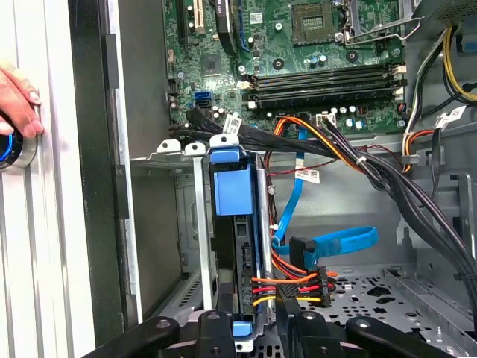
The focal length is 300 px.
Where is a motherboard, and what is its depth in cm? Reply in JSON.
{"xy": [262, 61], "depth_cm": 31.3}
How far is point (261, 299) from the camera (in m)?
0.175
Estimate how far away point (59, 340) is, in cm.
36.2
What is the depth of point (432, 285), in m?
0.275
